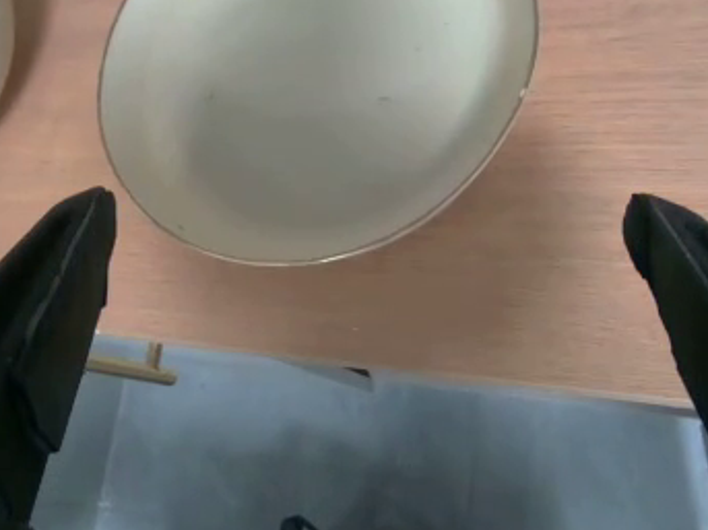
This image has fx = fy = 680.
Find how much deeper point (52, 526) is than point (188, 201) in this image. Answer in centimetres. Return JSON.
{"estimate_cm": 69.4}

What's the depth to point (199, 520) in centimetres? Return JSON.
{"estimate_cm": 104.1}

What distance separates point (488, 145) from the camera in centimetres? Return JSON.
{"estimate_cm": 22.1}

